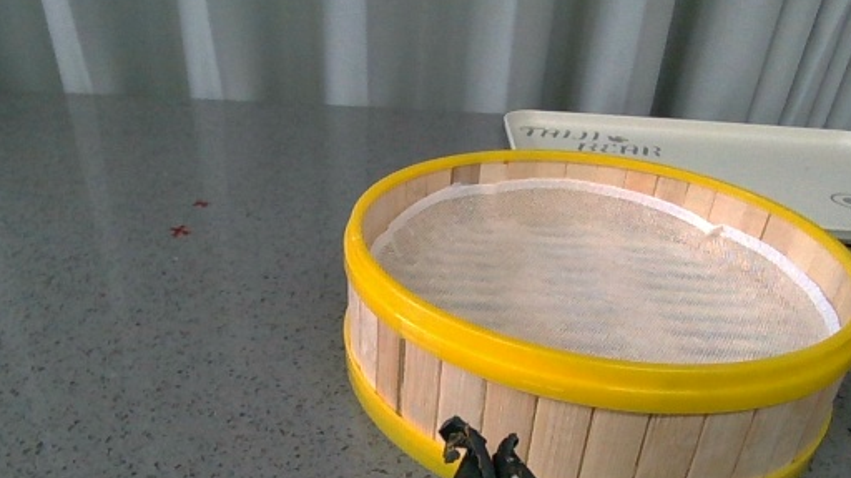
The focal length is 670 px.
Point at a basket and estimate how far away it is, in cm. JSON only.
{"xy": [640, 443], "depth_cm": 21.4}
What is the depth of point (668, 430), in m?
0.211
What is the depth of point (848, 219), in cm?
51.0
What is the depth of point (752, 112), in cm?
71.8
